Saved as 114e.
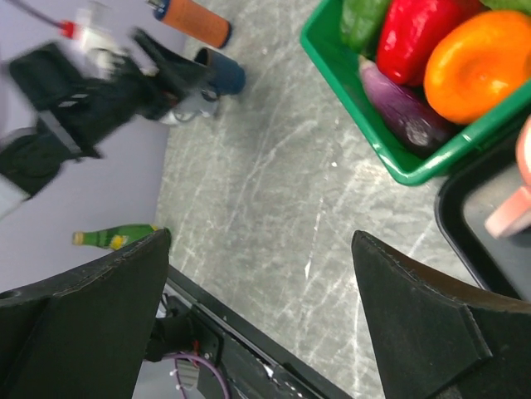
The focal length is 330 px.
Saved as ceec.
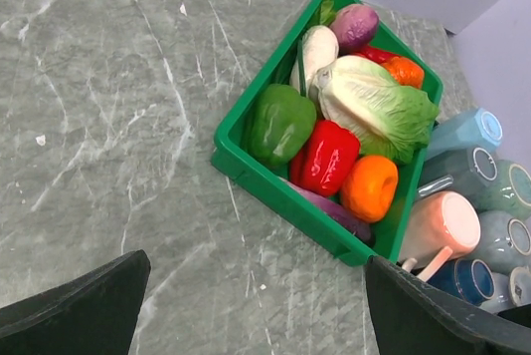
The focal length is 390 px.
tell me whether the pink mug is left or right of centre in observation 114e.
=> Right.
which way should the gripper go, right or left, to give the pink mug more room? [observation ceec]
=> Left.
